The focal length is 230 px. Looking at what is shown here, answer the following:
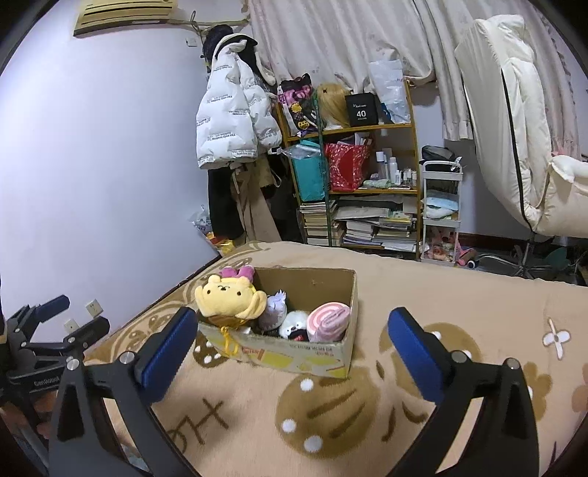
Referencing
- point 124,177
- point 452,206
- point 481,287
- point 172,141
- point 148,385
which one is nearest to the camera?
point 148,385

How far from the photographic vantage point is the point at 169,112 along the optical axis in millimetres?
1101

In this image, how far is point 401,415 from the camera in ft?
0.720

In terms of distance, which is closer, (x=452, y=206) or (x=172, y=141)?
(x=452, y=206)

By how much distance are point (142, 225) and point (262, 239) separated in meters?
0.757

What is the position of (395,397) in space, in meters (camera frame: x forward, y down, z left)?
(0.247, 0.223, -0.149)

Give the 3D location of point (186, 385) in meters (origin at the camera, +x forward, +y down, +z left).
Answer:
(0.325, 0.263, 0.196)

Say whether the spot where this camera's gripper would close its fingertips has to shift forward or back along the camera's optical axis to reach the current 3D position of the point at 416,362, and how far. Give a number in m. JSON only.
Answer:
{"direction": "back", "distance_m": 0.057}

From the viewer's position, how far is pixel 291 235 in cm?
145.6

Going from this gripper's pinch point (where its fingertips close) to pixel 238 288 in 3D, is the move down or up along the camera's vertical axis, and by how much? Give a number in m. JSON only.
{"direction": "down", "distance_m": 0.030}

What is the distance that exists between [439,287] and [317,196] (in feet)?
2.898

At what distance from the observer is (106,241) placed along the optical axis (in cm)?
93.4

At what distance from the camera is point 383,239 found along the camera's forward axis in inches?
46.89

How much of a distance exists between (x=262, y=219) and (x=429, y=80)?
125.9 centimetres

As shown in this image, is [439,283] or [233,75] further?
[233,75]

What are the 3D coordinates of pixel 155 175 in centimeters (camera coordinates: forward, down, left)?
(112.6, -40.4, 81.4)

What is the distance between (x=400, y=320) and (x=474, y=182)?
1.359 metres

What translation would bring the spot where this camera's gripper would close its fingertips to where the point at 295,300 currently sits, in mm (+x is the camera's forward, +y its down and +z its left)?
(306, 74, -4)

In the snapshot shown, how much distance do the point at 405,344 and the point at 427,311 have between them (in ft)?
1.200

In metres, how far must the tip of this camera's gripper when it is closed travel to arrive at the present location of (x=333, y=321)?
0.235

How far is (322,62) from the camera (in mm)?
993

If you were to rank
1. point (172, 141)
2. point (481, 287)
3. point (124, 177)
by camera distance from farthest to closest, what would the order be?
point (172, 141), point (124, 177), point (481, 287)

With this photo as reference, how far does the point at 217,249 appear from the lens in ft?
4.684

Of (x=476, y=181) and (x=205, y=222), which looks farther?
(x=205, y=222)

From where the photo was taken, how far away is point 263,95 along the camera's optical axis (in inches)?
39.96

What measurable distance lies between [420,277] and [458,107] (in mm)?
874

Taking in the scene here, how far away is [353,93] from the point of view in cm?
97.5
